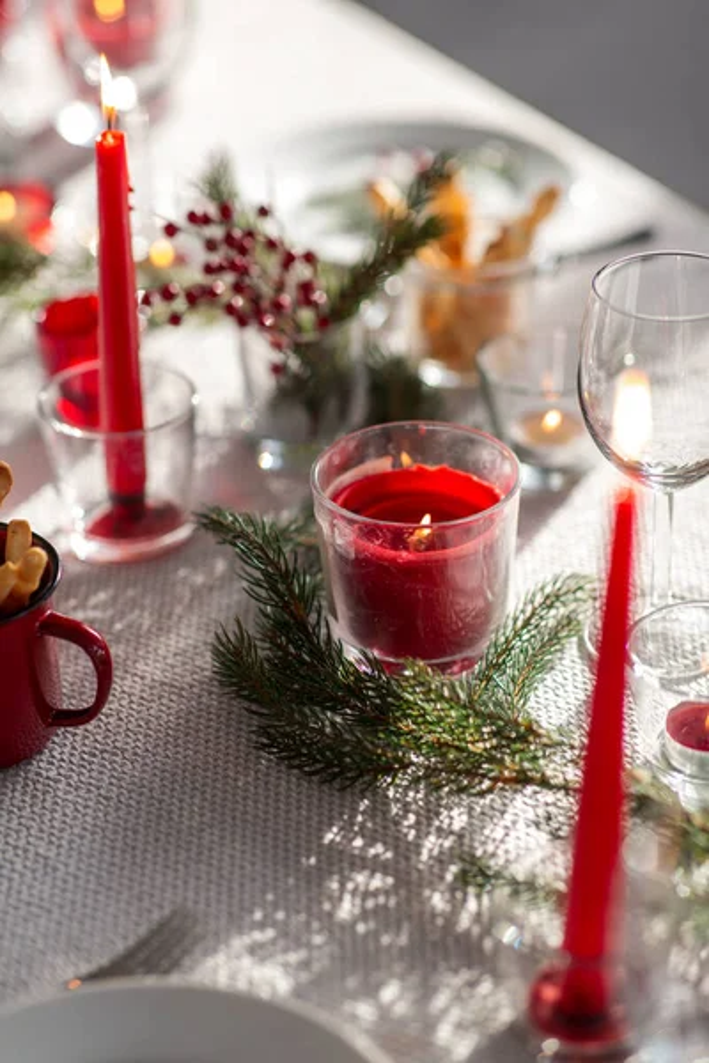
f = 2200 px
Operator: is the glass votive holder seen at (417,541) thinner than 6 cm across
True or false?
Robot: false
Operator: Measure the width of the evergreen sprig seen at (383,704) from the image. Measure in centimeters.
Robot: 11.6 cm
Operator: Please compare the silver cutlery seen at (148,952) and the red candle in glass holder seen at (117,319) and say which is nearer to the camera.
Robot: the silver cutlery
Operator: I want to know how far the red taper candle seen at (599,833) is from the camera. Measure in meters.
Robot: 0.708 m
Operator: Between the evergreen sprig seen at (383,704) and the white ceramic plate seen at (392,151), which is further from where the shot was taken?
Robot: the white ceramic plate
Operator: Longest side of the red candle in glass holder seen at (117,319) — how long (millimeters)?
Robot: 200 mm
